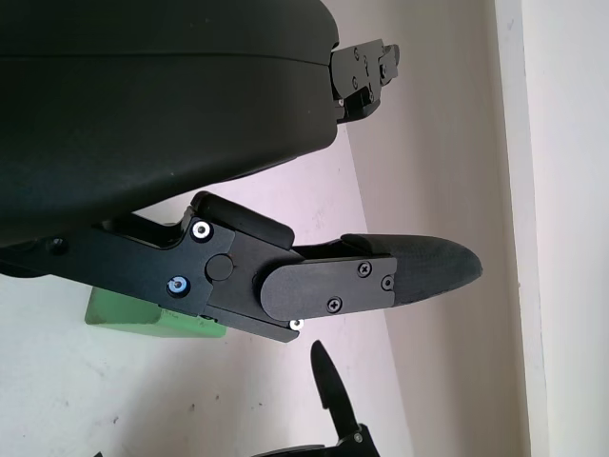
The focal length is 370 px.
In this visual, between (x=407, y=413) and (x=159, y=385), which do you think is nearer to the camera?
(x=159, y=385)

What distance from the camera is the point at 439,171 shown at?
1.954 ft

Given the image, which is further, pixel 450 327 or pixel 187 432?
pixel 450 327

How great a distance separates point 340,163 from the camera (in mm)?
579

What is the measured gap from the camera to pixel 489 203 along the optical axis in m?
0.57

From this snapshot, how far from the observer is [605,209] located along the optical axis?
0.51m

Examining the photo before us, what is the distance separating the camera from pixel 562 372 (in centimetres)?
59.4

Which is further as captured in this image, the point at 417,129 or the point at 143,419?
the point at 417,129

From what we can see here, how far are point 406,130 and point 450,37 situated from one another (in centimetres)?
14.5

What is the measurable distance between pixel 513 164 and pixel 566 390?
0.39 metres

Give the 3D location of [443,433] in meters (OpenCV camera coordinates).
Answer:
(0.262, 0.391, 0.692)

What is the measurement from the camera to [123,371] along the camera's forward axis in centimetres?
18.0

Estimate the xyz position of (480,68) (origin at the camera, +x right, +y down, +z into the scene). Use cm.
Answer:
(25.3, -22.5, 53.2)

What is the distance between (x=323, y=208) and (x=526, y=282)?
0.31m

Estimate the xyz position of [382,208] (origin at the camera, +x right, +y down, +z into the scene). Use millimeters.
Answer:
(136, -27, 652)

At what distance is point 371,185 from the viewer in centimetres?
65.2

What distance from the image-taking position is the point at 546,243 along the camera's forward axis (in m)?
0.55

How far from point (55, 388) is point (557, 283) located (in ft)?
2.08

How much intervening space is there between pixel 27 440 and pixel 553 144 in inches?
24.14

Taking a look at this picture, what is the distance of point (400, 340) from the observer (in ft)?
2.08

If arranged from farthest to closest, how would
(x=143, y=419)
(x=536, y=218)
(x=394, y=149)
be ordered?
1. (x=394, y=149)
2. (x=536, y=218)
3. (x=143, y=419)

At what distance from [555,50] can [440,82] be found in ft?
0.48

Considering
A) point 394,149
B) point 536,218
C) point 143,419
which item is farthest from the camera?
point 394,149
